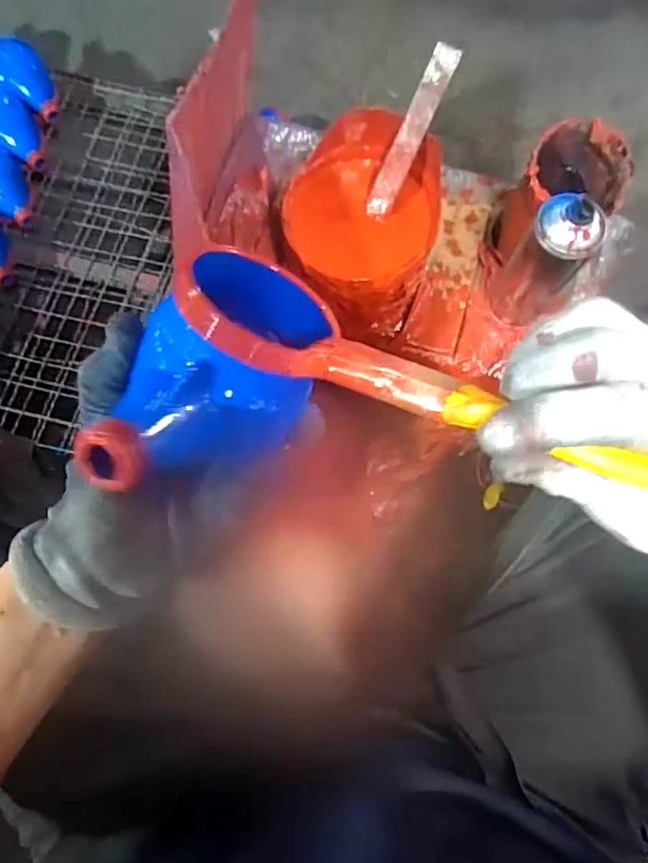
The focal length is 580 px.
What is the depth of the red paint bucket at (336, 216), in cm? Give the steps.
Endpoints: (365, 108), (366, 338)
Real size: about 24.3 cm
Apparent size = sqrt((366 - 365)^2 + (338 - 108)^2) = 230 px
Distance from the camera = focal length * real size / apparent size = 580 * 24.3 / 230 = 61.3 cm
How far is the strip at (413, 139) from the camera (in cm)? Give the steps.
Endpoints: (451, 46), (373, 217)
Real size: about 18.3 cm
Apparent size = sqrt((451 - 373)^2 + (217 - 46)^2) = 188 px
Distance from the camera = focal length * real size / apparent size = 580 * 18.3 / 188 = 56.5 cm
